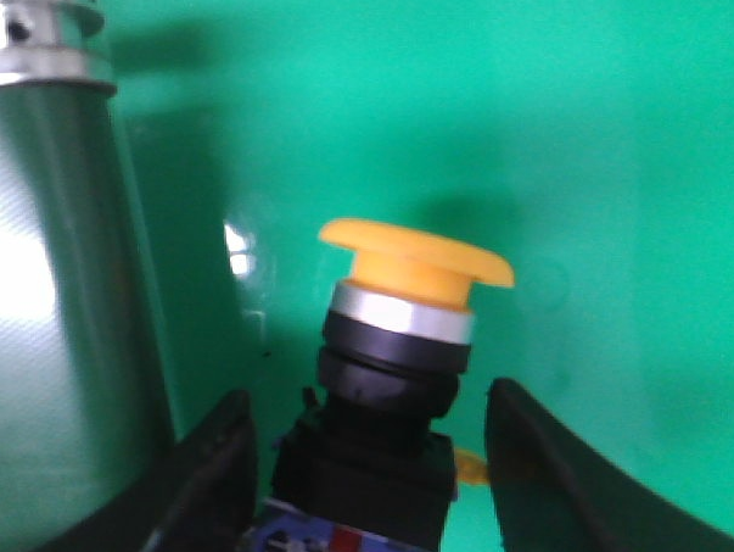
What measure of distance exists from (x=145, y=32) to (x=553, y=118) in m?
0.12

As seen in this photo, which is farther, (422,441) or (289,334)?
(289,334)

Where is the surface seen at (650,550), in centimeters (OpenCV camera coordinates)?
(3.0, 2.9, 6.4)

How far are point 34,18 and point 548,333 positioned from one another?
14.7 centimetres

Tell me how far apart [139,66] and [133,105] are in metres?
0.01

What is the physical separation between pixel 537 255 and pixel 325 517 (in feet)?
0.35

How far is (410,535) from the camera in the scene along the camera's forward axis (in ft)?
0.32

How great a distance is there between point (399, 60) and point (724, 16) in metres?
0.10

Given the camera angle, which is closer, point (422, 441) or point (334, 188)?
point (422, 441)

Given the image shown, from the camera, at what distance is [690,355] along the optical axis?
185 mm

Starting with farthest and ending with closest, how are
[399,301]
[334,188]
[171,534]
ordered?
[334,188] > [399,301] > [171,534]

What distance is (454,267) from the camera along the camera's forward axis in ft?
0.33

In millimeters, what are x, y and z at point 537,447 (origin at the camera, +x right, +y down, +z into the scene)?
(25, 25, 88)

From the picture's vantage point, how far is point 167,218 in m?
0.16

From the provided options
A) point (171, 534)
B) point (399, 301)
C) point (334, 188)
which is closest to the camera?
point (171, 534)

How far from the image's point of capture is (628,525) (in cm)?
6.9

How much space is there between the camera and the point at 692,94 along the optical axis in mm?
178

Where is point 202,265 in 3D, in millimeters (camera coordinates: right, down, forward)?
(-45, -3, 165)

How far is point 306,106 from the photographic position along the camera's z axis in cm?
16.5

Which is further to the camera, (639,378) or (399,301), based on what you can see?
(639,378)

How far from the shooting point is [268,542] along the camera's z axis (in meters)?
0.10

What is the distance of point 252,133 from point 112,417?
89mm

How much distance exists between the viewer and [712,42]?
0.18m
